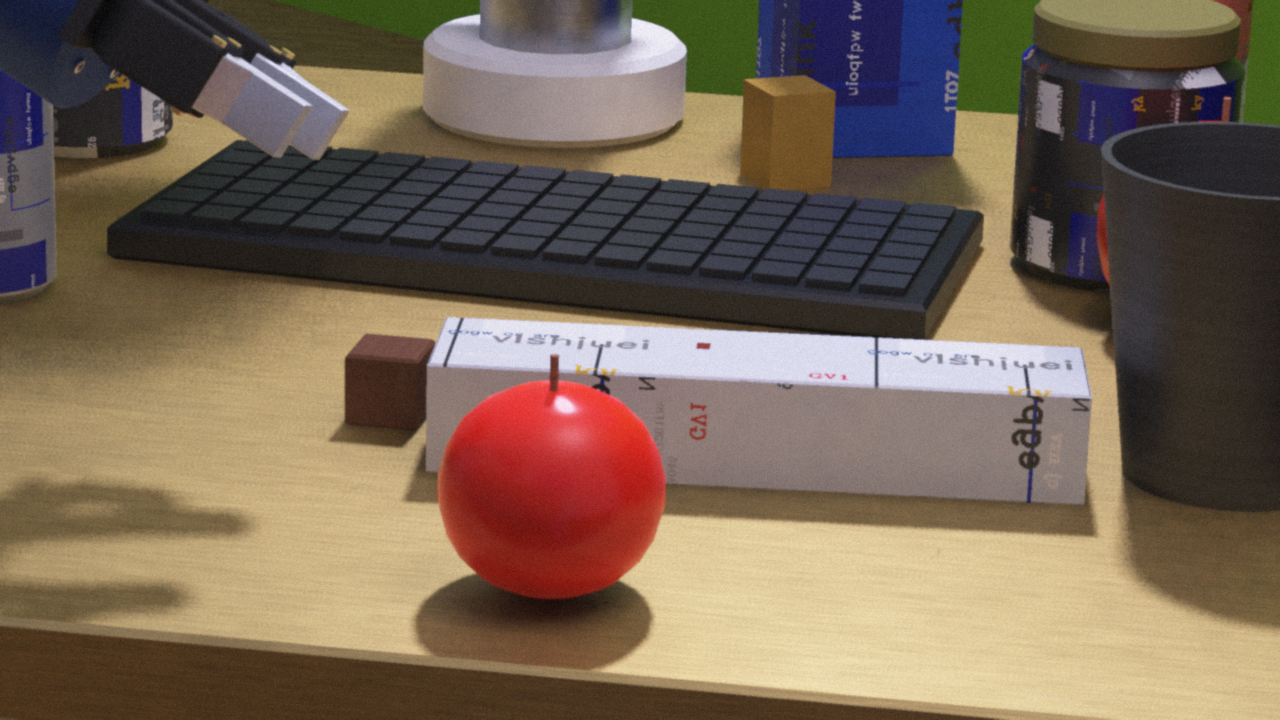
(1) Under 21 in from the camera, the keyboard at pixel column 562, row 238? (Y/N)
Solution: N
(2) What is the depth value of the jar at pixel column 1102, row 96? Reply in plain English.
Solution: Its depth is about 48.0 in.
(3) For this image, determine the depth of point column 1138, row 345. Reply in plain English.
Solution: The depth is 40.6 in.
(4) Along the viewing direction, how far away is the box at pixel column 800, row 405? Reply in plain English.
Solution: About 40.5 in.
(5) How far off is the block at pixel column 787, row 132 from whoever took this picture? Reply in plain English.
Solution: Its depth is about 53.5 in.
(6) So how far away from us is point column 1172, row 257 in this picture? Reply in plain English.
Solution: Looks like 39.7 in.
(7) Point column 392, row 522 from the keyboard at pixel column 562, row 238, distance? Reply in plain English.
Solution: It's about 9.8 in.
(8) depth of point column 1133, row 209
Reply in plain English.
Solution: It's about 39.9 in away.
